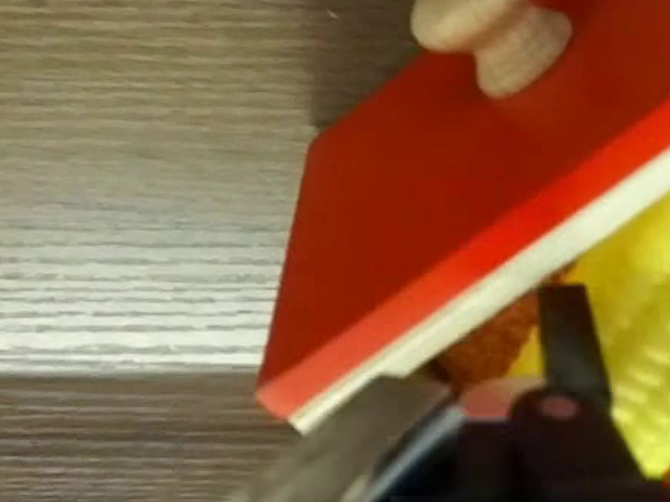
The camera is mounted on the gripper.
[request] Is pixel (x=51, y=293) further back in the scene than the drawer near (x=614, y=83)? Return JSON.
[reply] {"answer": true}
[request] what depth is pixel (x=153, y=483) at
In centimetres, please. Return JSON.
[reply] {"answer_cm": 31.1}
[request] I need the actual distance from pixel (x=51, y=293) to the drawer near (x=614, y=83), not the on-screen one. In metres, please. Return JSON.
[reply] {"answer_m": 0.166}
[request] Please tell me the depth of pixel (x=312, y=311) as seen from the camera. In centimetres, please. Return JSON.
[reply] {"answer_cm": 17.4}
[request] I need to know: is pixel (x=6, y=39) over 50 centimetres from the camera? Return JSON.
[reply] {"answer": false}
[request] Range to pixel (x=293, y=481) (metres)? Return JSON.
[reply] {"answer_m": 0.113}
